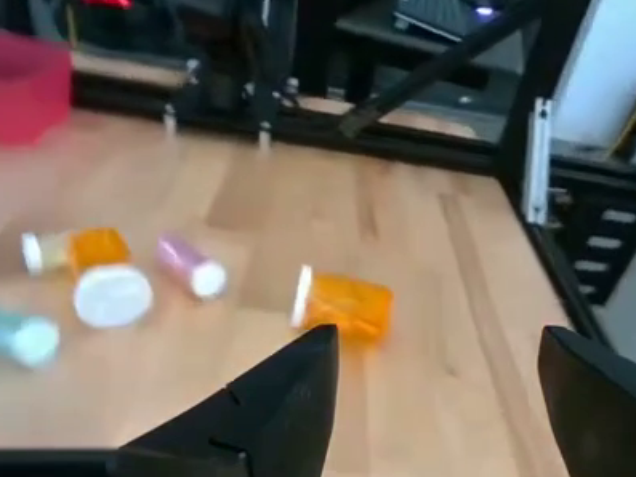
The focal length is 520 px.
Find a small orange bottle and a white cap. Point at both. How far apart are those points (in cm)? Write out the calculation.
Small orange bottle: pixel (346, 301), depth ≈ 37.5 cm
White cap: pixel (111, 290), depth ≈ 33.5 cm
Offset across the image ≈ 15.0 cm
Depth offset = 37.5 − 33.5 = 4.0 cm
Distance = √(offset across the image² + depth offset²) = √(15.0² + 4.0²) = 15.5 cm
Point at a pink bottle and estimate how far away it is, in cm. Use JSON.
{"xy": [201, 274], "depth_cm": 38.2}
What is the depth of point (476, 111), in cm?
88.2
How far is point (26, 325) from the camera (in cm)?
30.8
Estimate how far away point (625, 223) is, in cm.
84.4
